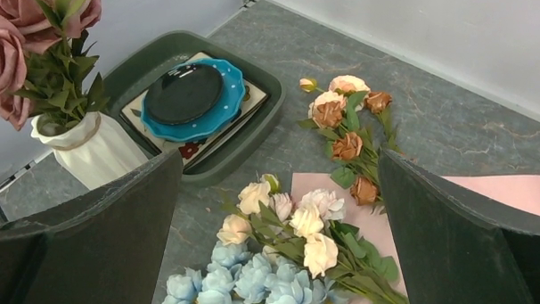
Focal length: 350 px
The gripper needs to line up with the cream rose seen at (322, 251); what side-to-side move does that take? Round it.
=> It's 0.05 m to the right.
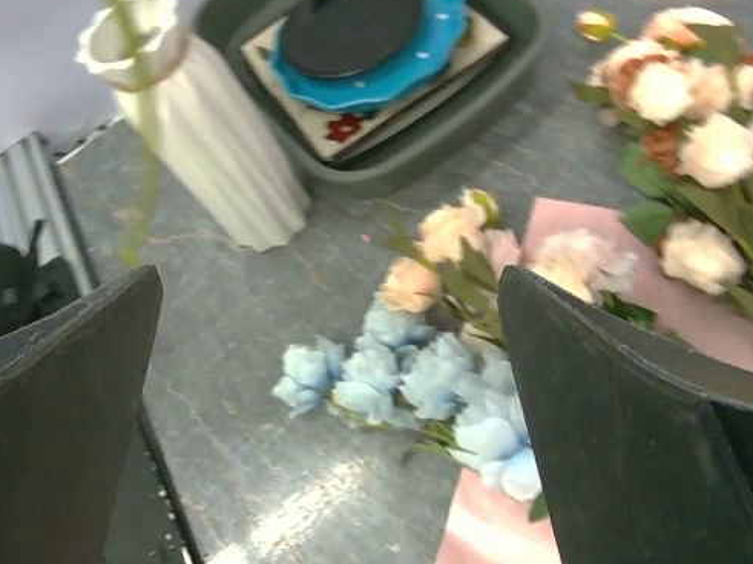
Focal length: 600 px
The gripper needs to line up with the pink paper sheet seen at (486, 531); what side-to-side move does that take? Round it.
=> It's 0.10 m to the right.
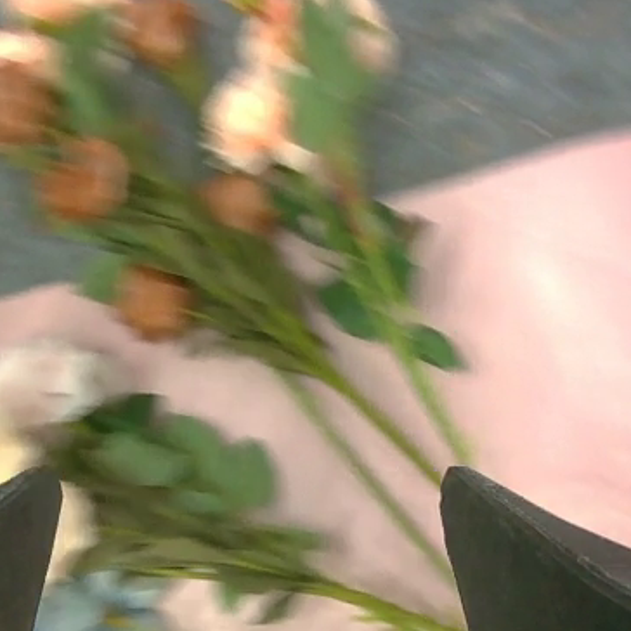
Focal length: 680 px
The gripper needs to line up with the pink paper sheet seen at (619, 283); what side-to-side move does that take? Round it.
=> It's 0.20 m to the right.
